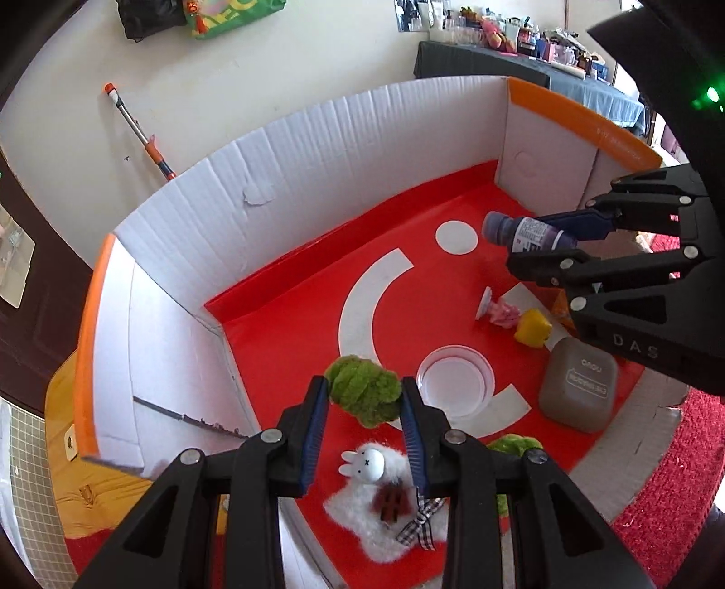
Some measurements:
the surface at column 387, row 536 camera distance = 94 mm.
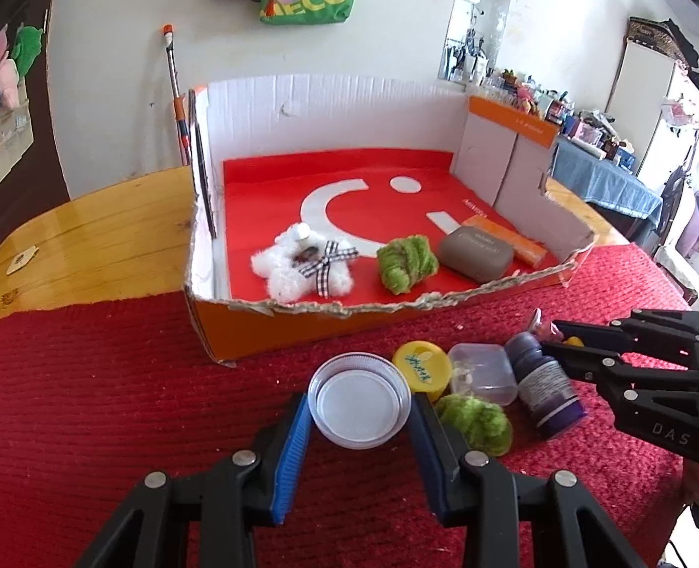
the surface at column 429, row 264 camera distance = 174 mm.
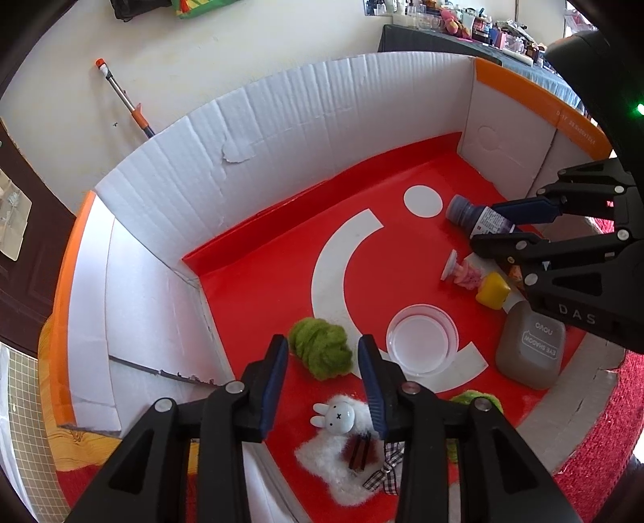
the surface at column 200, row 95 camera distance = 730 mm.
